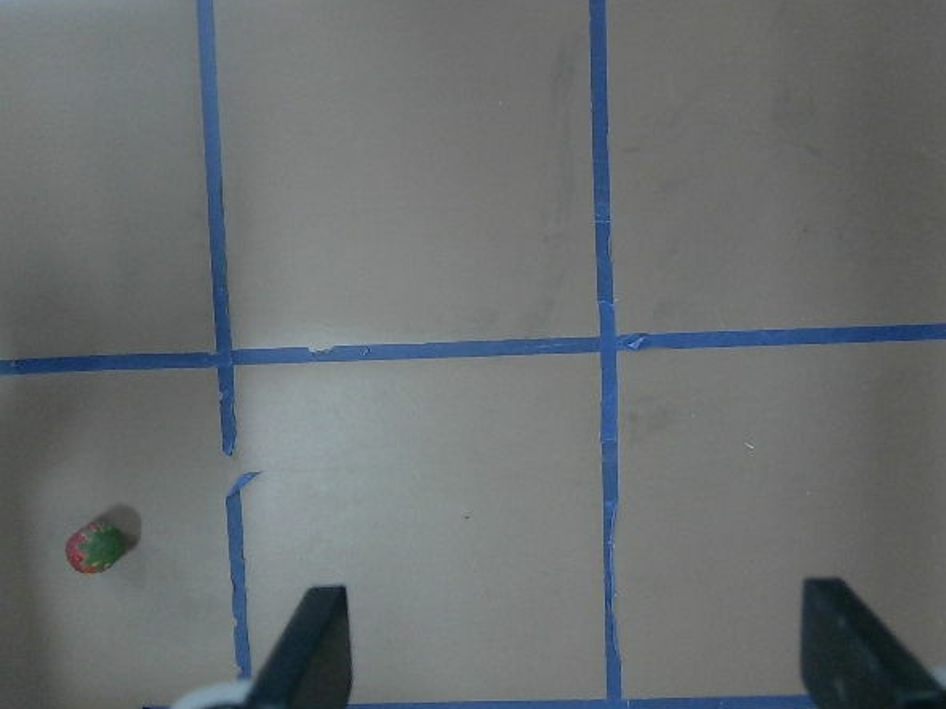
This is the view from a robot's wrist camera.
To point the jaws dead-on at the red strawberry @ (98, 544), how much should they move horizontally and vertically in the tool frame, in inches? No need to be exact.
left by 11, down by 4
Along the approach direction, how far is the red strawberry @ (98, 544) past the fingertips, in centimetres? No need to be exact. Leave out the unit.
30
